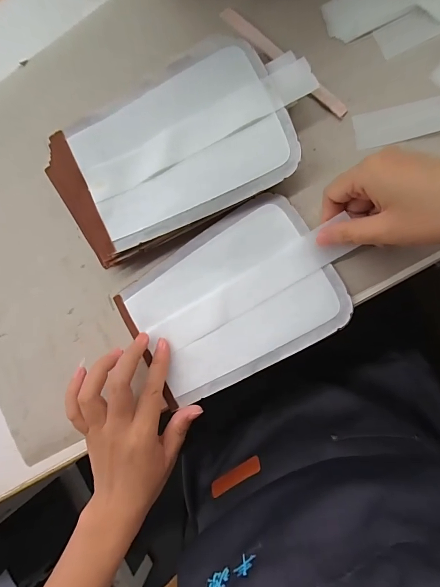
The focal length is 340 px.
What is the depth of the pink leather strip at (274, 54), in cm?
30.2
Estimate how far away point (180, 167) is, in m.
0.28
